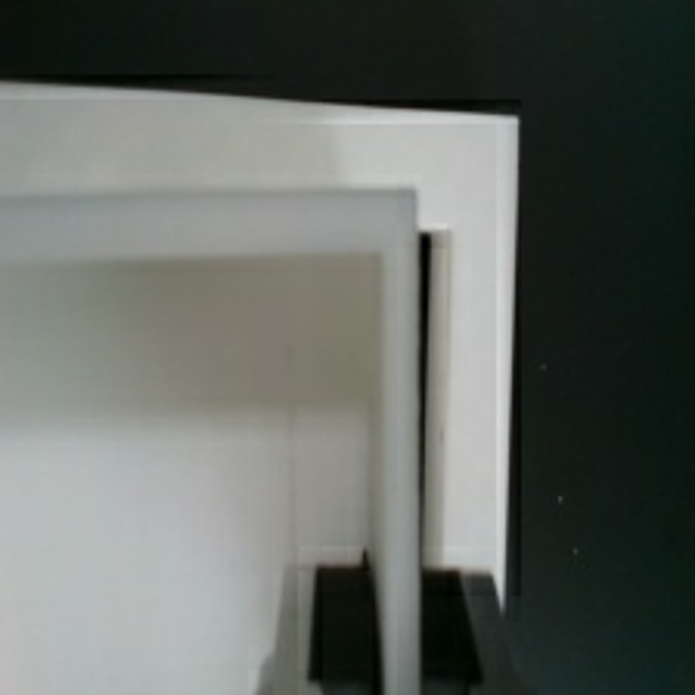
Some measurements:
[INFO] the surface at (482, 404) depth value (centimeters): 15.7
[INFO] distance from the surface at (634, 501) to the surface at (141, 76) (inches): 8.0
